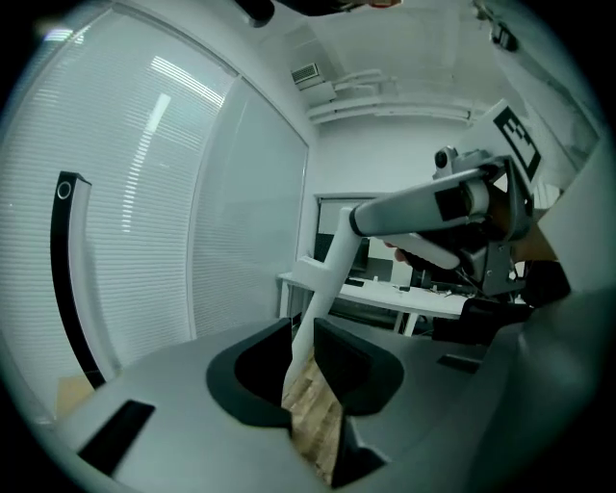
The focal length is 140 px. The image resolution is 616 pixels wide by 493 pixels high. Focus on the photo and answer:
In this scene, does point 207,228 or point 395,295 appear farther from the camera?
point 395,295

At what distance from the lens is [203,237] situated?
76.6 centimetres

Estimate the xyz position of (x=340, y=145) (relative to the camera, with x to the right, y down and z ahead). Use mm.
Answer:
(485, -1425, 1780)

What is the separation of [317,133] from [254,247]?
1935 millimetres

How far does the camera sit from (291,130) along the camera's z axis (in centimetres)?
133.9

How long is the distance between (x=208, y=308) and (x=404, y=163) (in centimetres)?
240.1

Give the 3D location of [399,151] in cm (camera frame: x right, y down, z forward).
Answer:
(116.9, -118.5, 142.9)

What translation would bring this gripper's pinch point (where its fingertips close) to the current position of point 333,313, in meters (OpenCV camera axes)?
(0.426, 0.998, 2.034)

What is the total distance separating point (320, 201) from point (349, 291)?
138.6 centimetres

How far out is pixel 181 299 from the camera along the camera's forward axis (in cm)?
65.5

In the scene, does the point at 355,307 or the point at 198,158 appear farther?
the point at 355,307

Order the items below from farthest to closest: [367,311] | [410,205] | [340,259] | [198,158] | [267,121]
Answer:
[367,311] → [267,121] → [198,158] → [340,259] → [410,205]

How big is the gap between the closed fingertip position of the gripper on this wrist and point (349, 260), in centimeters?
5.1

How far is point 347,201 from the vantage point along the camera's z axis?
1.88 metres

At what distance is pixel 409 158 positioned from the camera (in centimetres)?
138.1

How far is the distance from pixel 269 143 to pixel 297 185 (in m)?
0.57

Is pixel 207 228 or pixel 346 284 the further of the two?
pixel 346 284

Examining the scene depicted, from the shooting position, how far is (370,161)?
1.60 m

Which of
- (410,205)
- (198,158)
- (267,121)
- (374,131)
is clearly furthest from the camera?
(374,131)

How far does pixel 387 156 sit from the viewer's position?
1504 mm

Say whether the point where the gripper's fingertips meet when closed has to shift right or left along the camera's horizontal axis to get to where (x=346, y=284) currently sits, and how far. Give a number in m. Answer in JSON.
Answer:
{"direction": "right", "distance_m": 0.366}

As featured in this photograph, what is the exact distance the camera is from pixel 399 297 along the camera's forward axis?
1.02m

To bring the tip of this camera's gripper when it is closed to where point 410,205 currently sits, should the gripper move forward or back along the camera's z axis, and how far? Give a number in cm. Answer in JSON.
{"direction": "back", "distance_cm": 3.4}

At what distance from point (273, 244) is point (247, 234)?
0.32 meters

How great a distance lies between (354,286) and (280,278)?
74.8cm

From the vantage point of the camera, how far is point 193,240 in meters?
0.71

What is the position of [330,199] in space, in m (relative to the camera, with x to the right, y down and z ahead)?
(0.352, -0.669, 1.993)
